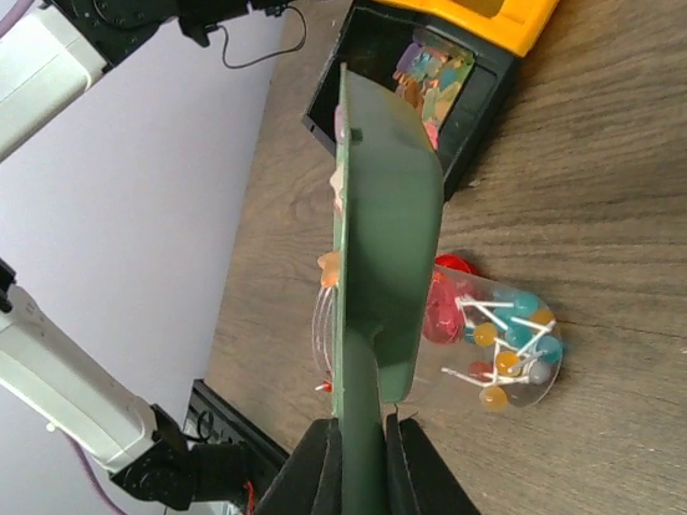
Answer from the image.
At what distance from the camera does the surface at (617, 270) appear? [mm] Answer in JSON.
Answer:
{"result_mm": 253}
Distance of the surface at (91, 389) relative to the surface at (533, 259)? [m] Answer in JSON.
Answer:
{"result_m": 0.395}
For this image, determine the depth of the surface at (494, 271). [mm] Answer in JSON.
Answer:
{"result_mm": 325}
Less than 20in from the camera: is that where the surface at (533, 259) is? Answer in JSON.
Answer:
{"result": true}
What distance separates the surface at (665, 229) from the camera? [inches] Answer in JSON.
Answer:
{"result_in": 9.3}
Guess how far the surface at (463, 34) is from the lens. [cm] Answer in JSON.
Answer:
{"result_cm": 31.4}
